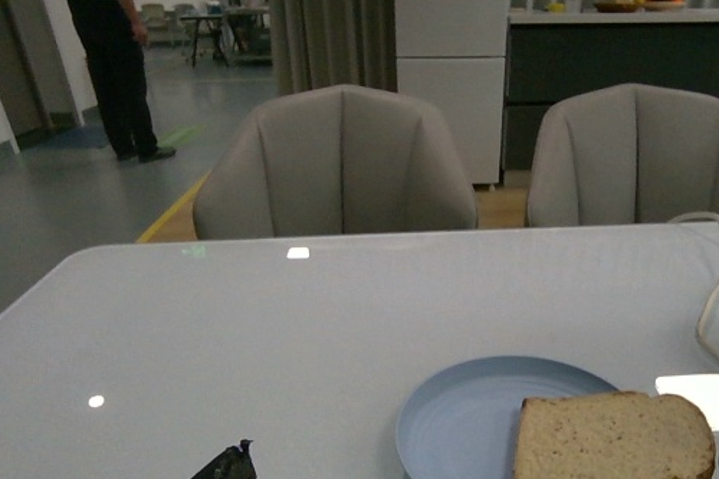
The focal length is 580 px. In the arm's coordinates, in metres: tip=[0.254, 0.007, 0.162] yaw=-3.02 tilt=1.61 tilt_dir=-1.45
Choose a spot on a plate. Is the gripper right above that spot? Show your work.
Plate: at (455, 425)
Spot straight below the gripper: below the image
Error right in the image ≈ 0.030 m
Error up in the image ≈ 0.303 m
Image right, in the arm's axes = (cos(yaw), sin(yaw)) = (cos(-3.02), sin(-3.02)) = (-0.993, -0.121)
Image up, in the arm's axes = (-sin(yaw), cos(yaw)) = (0.121, -0.993)
Move = error right × image right + error up × image up = 0.030 × (-0.993, -0.121) + 0.303 × (0.121, -0.993) = (0.007, -0.305) m
New position = tip + move = (0.254, 0.007) + (0.007, -0.305) = (0.261, -0.298) m
Distance to move = √(0.007² + (-0.305)²) = 0.305 m
Lined up (within 0.02 m)? 0.305 ≥ 0.02, so no
